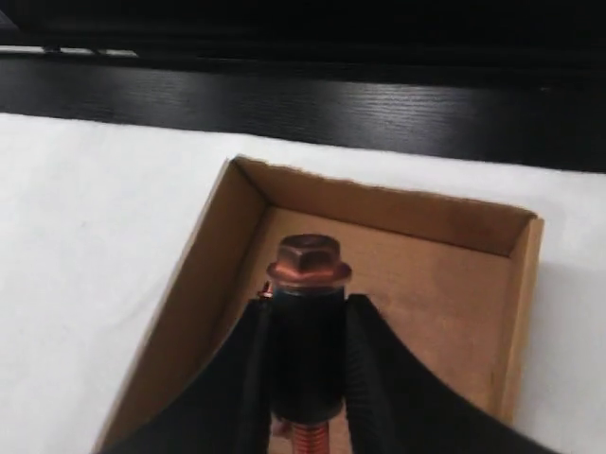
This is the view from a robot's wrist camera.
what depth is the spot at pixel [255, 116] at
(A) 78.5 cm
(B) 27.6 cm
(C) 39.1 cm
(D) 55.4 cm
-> (B) 27.6 cm
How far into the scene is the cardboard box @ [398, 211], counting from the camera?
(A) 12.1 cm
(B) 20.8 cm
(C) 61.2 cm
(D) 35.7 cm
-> (B) 20.8 cm
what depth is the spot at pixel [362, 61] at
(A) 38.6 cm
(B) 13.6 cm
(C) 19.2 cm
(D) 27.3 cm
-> (D) 27.3 cm
